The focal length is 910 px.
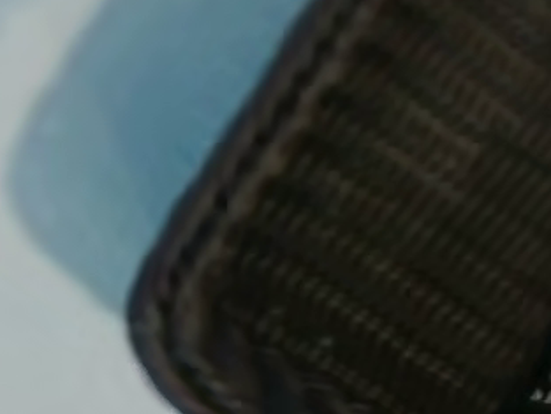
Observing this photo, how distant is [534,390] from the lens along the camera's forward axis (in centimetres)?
29.7

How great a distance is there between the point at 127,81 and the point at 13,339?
8.1 cm

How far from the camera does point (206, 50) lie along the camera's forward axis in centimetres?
27.2

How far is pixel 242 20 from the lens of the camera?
0.27 metres

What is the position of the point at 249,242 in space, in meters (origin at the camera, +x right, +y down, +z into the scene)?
(-0.008, 0.011, 0.273)

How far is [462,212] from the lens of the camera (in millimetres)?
290

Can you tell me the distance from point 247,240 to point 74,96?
65mm

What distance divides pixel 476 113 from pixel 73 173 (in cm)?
12.6

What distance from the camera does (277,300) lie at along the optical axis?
0.28 m

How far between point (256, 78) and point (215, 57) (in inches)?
0.54

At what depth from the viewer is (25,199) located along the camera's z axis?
0.26 m

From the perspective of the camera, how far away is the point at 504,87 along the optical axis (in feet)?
0.95

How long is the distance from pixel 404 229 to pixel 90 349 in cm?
10.2

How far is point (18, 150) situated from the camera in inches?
10.27

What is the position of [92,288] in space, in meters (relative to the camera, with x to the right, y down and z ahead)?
(-0.053, 0.024, 0.267)

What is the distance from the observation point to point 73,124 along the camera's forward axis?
26.4 cm

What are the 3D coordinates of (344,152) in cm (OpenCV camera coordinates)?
(2.1, -1.7, 27.9)

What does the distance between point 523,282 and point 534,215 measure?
0.073ft
